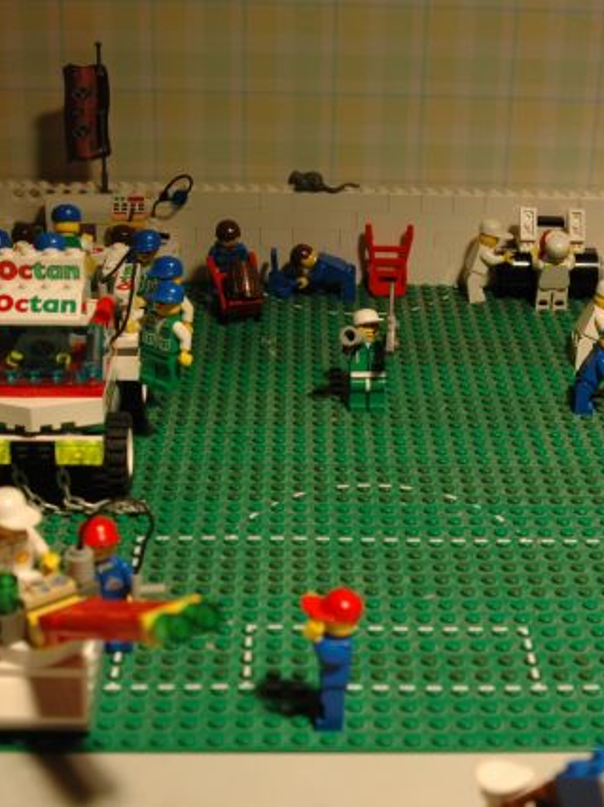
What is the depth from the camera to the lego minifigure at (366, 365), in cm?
64.1
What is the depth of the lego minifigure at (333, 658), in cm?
44.3
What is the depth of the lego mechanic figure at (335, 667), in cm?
44.3
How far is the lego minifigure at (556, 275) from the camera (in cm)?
76.1
